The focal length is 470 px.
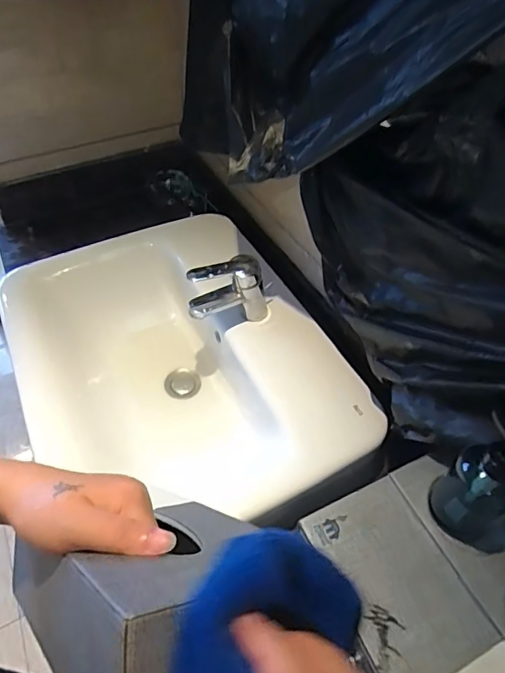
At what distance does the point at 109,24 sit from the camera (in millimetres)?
948

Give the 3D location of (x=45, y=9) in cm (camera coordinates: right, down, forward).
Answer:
(-38.9, -61.5, 81.5)

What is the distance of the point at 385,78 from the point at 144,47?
0.910m

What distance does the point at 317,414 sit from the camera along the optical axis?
0.694m

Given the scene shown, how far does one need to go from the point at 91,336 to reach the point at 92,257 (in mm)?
143

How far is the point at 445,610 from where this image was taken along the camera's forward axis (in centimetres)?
50.0

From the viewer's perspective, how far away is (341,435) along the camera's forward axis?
66.8 cm

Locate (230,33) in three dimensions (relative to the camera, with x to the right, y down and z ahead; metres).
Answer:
(-0.026, -0.375, 0.552)

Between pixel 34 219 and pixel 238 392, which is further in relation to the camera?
pixel 34 219

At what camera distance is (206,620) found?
0.745 ft

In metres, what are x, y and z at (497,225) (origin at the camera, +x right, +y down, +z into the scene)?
(0.201, -0.092, 0.395)

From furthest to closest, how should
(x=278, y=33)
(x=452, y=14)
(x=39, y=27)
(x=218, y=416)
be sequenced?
(x=39, y=27), (x=218, y=416), (x=278, y=33), (x=452, y=14)

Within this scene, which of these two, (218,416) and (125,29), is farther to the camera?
(125,29)

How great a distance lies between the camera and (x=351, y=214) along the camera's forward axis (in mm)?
563

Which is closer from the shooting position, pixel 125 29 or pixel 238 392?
pixel 238 392

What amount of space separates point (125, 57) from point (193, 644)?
4.262 ft

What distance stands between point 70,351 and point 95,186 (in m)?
0.426

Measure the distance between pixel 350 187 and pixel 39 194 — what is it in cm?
73.5

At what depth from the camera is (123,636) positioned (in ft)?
0.699

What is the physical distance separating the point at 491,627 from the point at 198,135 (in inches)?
30.93

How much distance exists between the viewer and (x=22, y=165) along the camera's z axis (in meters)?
0.951

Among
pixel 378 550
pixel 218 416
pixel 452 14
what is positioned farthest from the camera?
pixel 218 416

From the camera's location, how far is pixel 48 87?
993 millimetres
